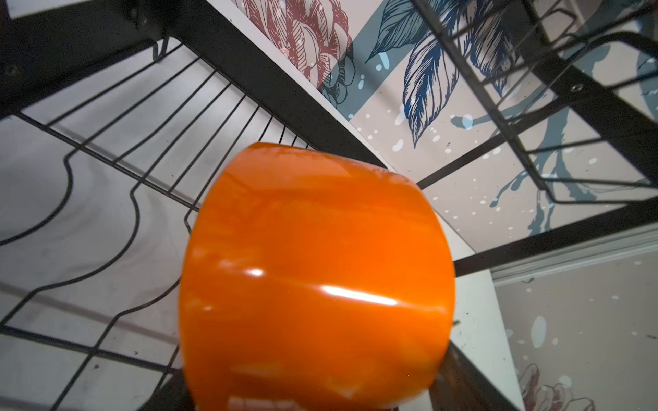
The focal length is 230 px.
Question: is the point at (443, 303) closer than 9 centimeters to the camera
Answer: yep

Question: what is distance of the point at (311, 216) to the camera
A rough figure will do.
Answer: Looks like 7 centimeters.

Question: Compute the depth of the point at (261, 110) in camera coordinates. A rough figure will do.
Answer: It's about 27 centimeters away.

